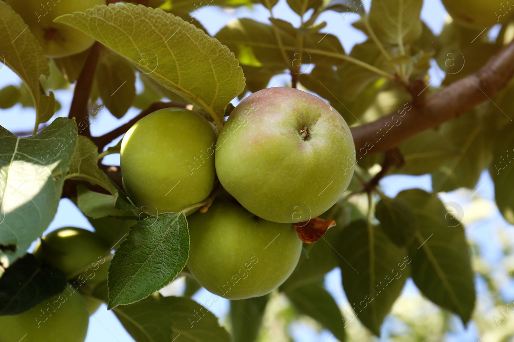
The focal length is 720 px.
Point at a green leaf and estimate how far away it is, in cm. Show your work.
Pixel: (168, 52)
Opposite edges: (65, 15), (239, 92)
Apparent size = sqrt((239 - 65)^2 + (92 - 15)^2) = 190 px
Physical size: about 9.5 cm
Distance = focal length * physical size / apparent size = 720 * 9.5 / 190 = 36.0 cm
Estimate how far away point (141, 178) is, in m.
0.372
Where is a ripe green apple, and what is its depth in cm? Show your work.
Pixel: (285, 155)
Opposite edges: (221, 131), (350, 178)
Apparent size = sqrt((350 - 221)^2 + (178 - 131)^2) = 137 px
Physical size: about 6.9 cm
Distance = focal length * physical size / apparent size = 720 * 6.9 / 137 = 36.3 cm
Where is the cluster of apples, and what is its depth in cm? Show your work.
Pixel: (254, 176)
Opposite edges: (138, 206), (353, 157)
Apparent size = sqrt((353 - 138)^2 + (206 - 157)^2) = 221 px
Physical size: about 11.5 cm
Distance = focal length * physical size / apparent size = 720 * 11.5 / 221 = 37.5 cm
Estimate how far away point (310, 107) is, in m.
0.376
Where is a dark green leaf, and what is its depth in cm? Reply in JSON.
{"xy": [5, 191], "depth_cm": 31.6}
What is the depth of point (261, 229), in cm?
38.2
